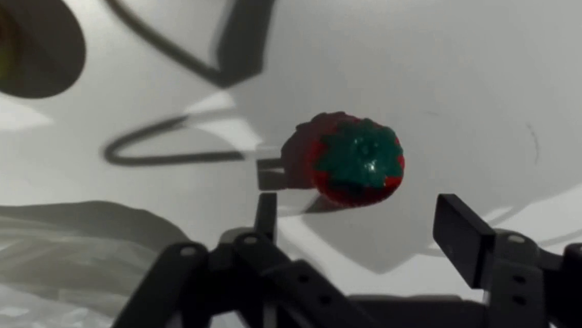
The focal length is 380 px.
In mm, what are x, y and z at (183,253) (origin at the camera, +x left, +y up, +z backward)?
(31, -26, -110)

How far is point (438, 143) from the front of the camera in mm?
212

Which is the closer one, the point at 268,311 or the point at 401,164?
the point at 268,311

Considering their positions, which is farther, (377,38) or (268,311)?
(377,38)

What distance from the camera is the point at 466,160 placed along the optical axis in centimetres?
22.1

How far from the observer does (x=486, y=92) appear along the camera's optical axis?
0.202 metres

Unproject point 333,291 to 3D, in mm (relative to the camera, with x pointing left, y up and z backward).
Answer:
(-10, -30, -90)

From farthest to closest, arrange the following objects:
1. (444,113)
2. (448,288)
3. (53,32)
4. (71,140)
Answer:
(448,288) > (444,113) > (71,140) > (53,32)

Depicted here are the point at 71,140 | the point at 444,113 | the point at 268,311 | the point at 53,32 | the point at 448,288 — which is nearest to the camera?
the point at 268,311

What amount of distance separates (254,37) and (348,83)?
0.051m

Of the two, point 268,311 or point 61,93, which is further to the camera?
point 61,93

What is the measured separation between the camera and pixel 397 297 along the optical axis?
0.267 meters

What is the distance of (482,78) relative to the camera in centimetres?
19.8

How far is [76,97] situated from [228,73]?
70mm

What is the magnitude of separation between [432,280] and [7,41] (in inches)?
10.76

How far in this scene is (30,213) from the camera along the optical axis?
0.194m

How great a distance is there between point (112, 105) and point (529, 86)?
21.5 cm

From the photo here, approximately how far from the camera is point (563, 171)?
236 mm

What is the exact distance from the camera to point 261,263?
0.106 m

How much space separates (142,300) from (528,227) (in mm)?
255

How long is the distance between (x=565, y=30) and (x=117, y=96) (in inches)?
8.81

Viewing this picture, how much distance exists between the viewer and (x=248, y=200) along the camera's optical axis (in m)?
0.211

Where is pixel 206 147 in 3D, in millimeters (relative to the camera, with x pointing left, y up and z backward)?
(43, 9, -193)
